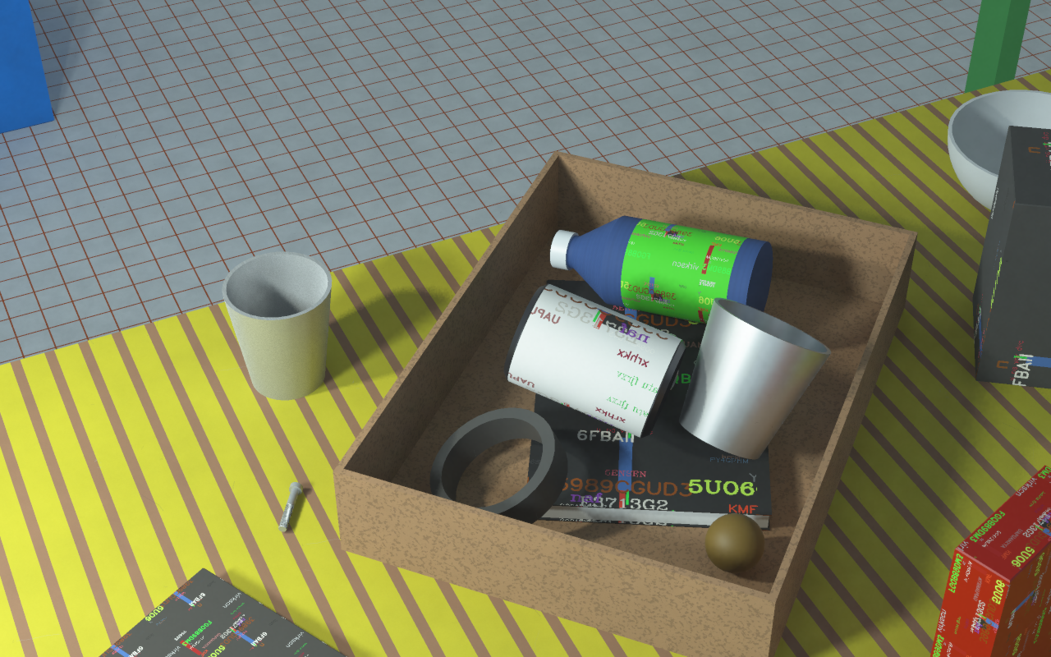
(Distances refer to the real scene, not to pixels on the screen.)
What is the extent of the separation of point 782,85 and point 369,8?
0.80m

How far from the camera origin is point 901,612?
1132 millimetres

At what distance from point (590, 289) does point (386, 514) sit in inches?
12.18

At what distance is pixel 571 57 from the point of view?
3105mm

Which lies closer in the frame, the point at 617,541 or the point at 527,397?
the point at 617,541

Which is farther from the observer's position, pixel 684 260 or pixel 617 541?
pixel 684 260

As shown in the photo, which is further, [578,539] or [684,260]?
[684,260]

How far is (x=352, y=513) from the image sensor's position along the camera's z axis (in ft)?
3.77

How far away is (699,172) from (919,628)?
1.730 feet

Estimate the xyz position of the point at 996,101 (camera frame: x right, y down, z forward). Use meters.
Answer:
(0.411, -0.198, 1.499)

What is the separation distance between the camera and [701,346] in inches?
46.83

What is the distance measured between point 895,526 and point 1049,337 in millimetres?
198

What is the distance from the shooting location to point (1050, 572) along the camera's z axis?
97.2 cm

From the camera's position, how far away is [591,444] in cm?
122.7

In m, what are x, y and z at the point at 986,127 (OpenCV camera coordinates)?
(0.404, -0.176, 1.506)

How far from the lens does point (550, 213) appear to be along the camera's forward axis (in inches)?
56.04

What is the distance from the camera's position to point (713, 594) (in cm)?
105.8
